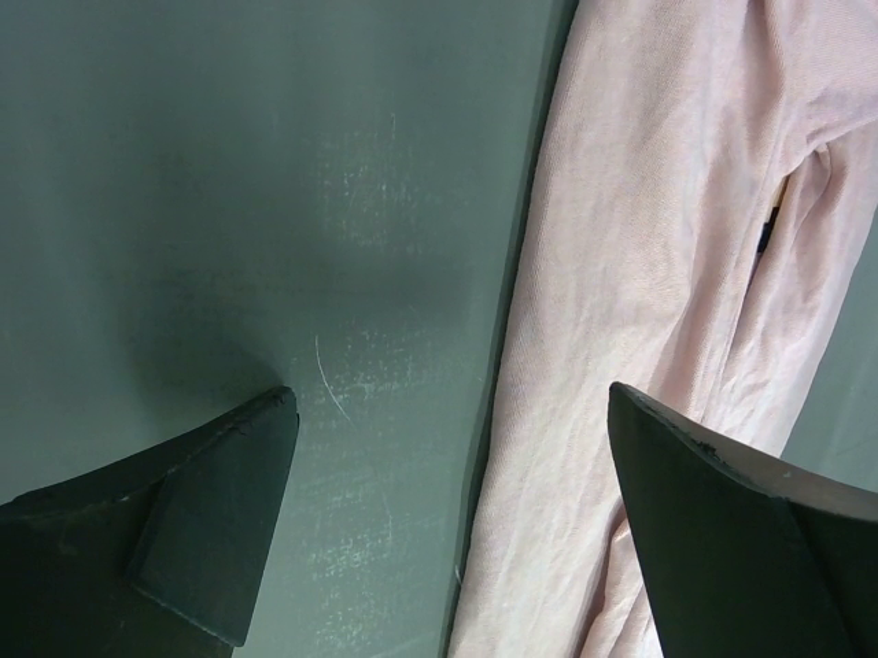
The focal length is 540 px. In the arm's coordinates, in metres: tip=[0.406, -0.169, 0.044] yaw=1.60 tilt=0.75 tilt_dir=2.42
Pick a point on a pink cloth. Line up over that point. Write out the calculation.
Pink cloth: at (693, 103)
Spot straight below the gripper: (410, 369)
Gap right in the image ≈ 0.094 m
Gap up in the image ≈ 0.078 m
Image right, in the arm's axes = (cos(yaw), sin(yaw)) = (cos(1.60), sin(1.60)) = (-0.029, 1.000)
Image up, in the arm's axes = (-sin(yaw), cos(yaw)) = (-1.000, -0.029)
Move = gap right × image right + gap up × image up = 0.094 × (-0.029, 1.000) + 0.078 × (-1.000, -0.029) = (-0.081, 0.092) m
Target = tip + move = (0.406, -0.169) + (-0.081, 0.092) = (0.325, -0.077) m
Length of the move = √((-0.081)² + 0.092²) = 0.123 m
Lined up already (within 0.02 m)? 0.123 ≥ 0.02, so no
